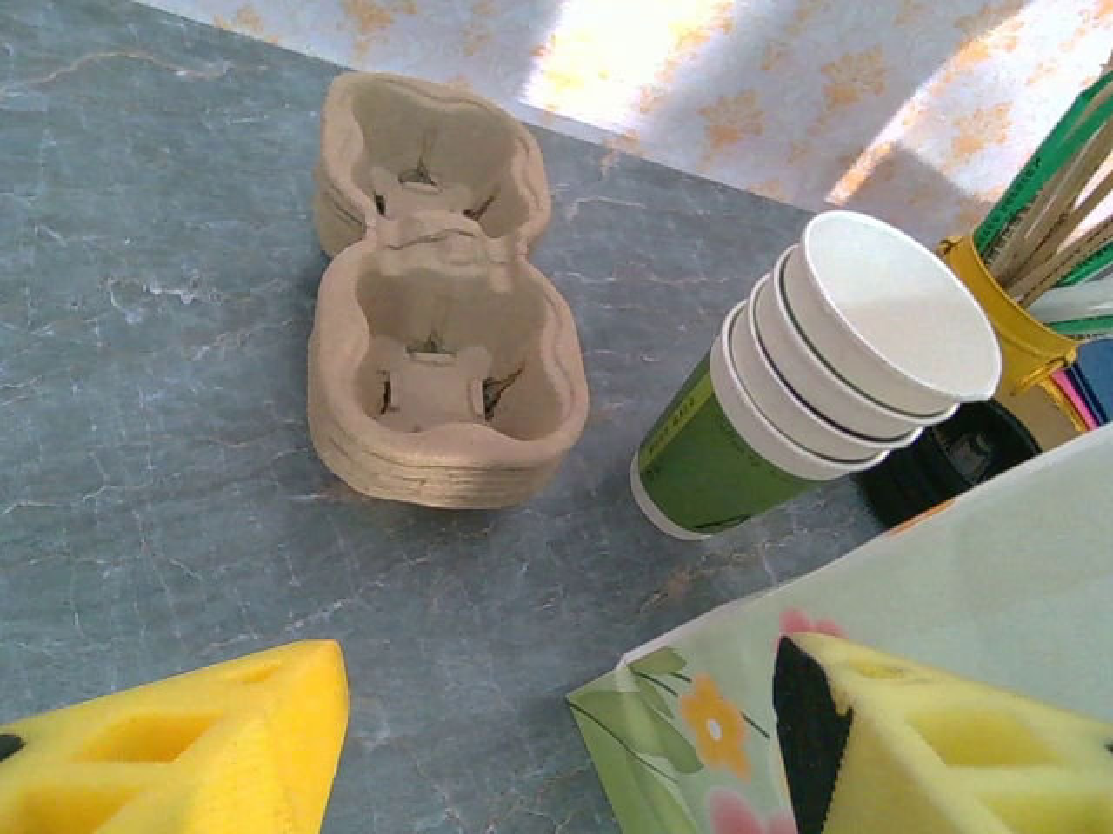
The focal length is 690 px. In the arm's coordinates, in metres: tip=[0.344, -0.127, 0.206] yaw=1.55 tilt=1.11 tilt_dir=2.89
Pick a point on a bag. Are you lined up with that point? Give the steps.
Bag: pixel (974, 575)
Going straight down, the gripper lands at: (335, 803)
Gap right in the image ≈ 0.083 m
Gap up in the image ≈ 0.023 m
Image right, in the arm's axes = (cos(yaw), sin(yaw)) = (cos(1.55), sin(1.55)) = (0.021, 1.000)
Image up, in the arm's axes = (-sin(yaw), cos(yaw)) = (-1.000, 0.021)
Move = gap right · image right + gap up · image up = 0.083 · (0.021, 1.000) + 0.023 · (-1.000, 0.021) = (-0.021, 0.083) m
New position = tip + move = (0.344, -0.127) + (-0.021, 0.083) = (0.323, -0.044) m
Distance to move = √((-0.021)² + 0.083²) = 0.086 m
Lined up (within 0.02 m)? 0.086 ≥ 0.02, so no
